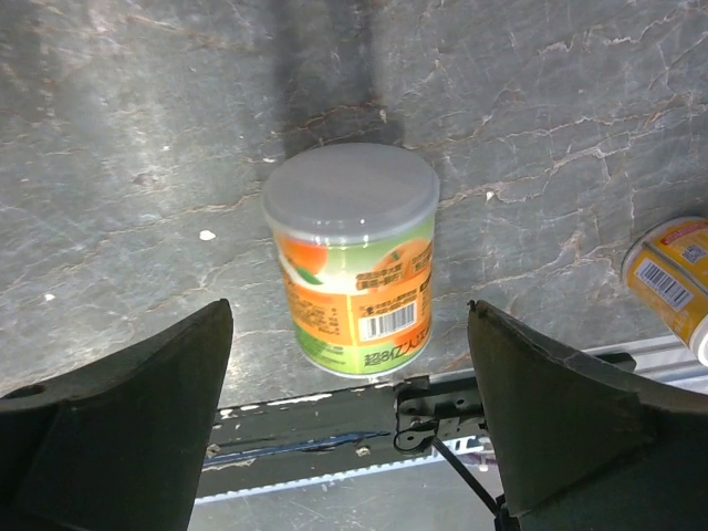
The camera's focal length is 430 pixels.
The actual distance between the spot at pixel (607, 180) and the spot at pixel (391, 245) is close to 7 in.
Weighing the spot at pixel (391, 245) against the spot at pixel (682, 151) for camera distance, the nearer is the spot at pixel (391, 245).
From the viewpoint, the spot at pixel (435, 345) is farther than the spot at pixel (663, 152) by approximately 3 in.
